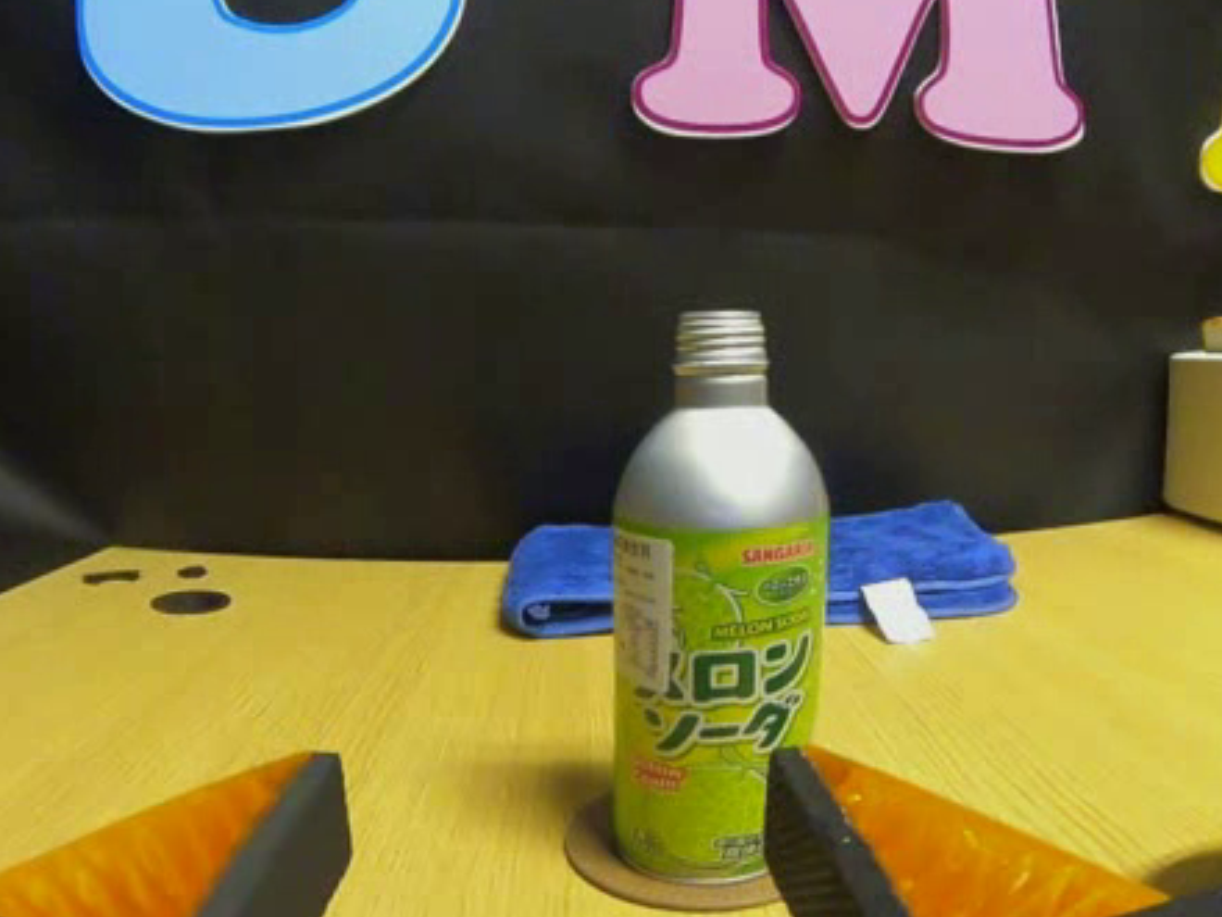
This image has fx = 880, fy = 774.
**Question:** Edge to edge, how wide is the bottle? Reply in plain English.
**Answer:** The bottle is roughly 6.0 cm across.

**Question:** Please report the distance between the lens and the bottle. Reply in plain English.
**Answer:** The bottle lies at roughly 23.0 cm from the camera.

